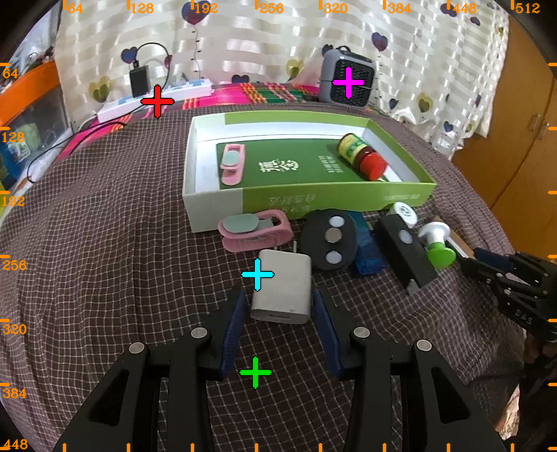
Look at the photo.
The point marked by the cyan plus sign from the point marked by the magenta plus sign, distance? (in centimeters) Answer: approx. 40.7cm
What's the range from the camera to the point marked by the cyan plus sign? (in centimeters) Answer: approx. 11.9cm
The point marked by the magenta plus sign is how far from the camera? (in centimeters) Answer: approx. 32.1cm
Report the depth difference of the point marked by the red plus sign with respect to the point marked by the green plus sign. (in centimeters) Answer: approx. 21.3cm
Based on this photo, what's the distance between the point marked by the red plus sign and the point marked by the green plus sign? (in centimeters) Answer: approx. 46.1cm
